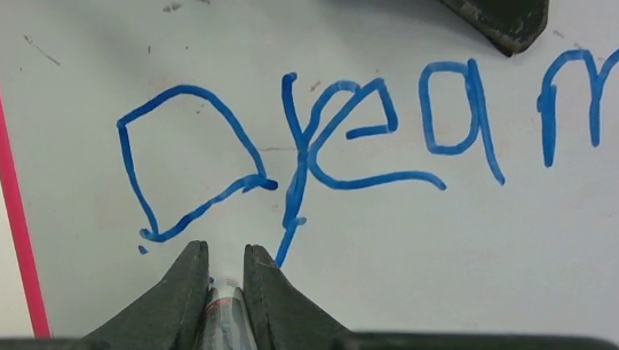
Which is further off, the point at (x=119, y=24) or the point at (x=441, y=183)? point at (x=441, y=183)
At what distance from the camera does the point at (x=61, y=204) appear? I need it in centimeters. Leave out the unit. 15.6
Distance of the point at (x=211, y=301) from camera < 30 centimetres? Yes
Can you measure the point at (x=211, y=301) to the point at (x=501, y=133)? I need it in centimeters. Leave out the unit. 11.5
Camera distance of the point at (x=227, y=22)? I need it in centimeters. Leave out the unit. 15.5
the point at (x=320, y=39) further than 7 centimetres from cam Yes
